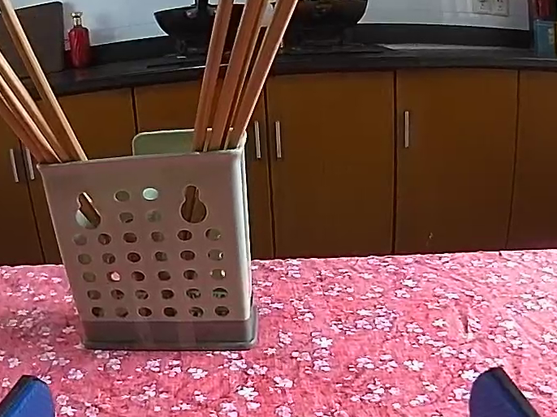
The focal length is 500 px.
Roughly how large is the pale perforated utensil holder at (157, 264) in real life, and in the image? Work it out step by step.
Physical span ≈ 15.3 cm
Edge pixels: (139, 134), (155, 348)
Span in the image = √((155 - 139)² + (348 - 134)²) = 215 px
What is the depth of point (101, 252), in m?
0.320
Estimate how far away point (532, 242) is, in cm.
156.9
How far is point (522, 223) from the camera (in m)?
1.538
